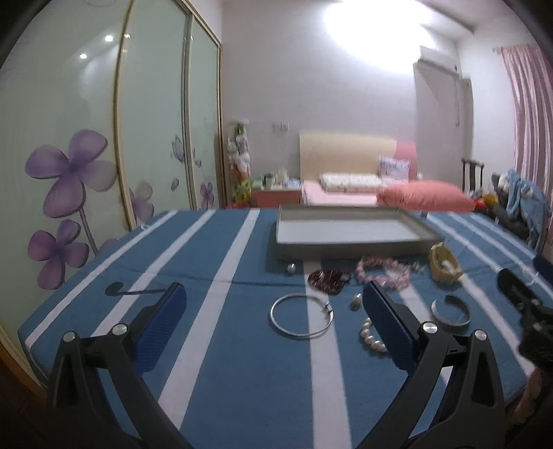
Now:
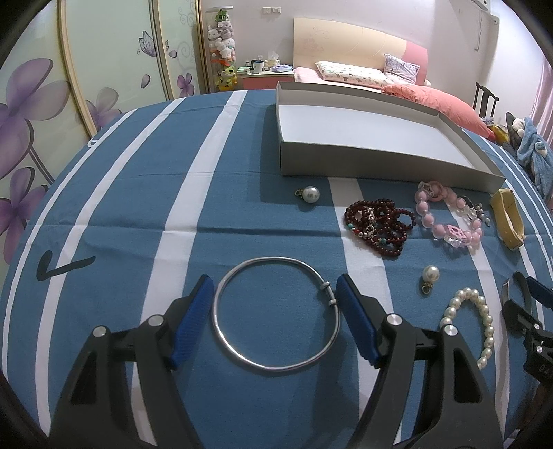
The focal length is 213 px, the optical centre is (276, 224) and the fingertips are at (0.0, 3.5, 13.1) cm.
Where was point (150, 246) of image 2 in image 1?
[204, 287]
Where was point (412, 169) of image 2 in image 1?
[360, 250]
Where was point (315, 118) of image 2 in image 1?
[302, 229]
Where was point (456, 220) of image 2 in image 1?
[387, 273]
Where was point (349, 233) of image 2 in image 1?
[310, 285]
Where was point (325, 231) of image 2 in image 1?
[297, 284]
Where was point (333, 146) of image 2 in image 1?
[307, 244]
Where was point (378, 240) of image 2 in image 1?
[325, 288]
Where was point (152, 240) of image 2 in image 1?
[205, 285]
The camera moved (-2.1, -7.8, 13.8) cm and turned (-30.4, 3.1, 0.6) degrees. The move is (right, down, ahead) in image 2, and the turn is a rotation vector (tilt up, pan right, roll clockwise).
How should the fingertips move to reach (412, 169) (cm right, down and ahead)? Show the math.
In image 1: (360, 250)
Lens distortion: too large to triangulate
Depth ≈ 16.6 cm
Right of the camera ≈ 12.9 cm
Down from the camera ≈ -5.3 cm
Offset = (right, down, depth) - fingertips = (12.9, -5.3, 16.6) - (0.0, 3.5, 13.1) = (12.9, -8.8, 3.5) cm
Between the fingers? no
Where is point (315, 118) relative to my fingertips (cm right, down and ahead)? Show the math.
In image 1: (302, 229)
Lens distortion: too large to triangulate
Depth ≈ 25.8 cm
Right of the camera ≈ 5.3 cm
Down from the camera ≈ -14.3 cm
Offset = (right, down, depth) - fingertips = (5.3, -14.3, 25.8) - (0.0, 3.5, 13.1) = (5.3, -17.8, 12.7) cm
Between the fingers? no
